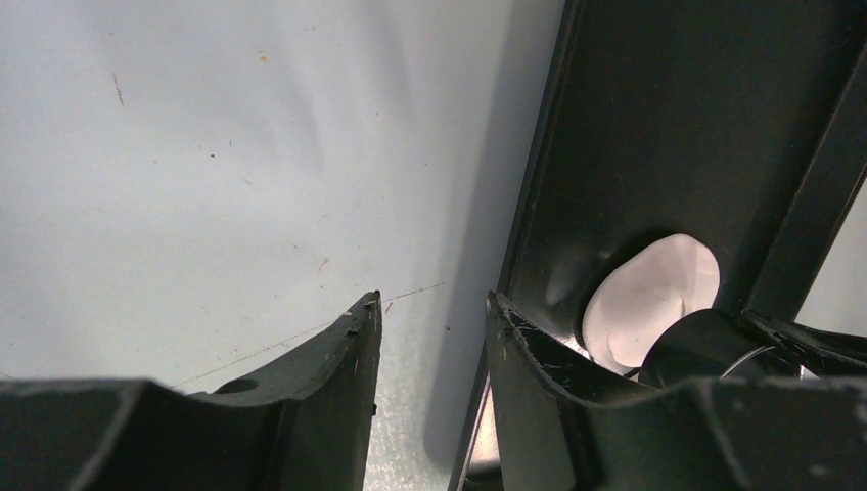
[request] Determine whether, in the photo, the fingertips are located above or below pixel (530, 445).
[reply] above
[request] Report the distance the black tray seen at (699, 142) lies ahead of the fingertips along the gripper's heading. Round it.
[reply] 11 cm
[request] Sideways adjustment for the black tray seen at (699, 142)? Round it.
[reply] 14 cm to the right
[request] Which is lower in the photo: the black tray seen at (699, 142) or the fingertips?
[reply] the fingertips
